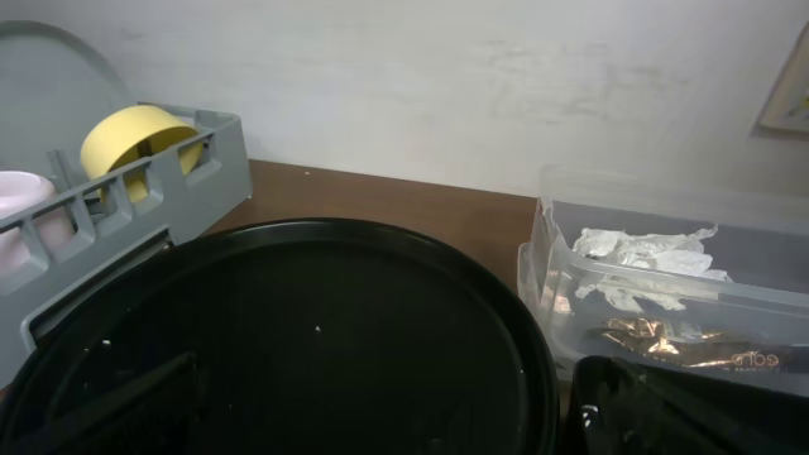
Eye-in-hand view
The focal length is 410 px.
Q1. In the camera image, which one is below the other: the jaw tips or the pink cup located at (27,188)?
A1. the jaw tips

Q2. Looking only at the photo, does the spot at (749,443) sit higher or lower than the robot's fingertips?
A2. lower

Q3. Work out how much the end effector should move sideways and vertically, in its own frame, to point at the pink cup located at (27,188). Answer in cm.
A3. 28.2cm left and 3.0cm down

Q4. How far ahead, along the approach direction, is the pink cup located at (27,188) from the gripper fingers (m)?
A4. 0.215m

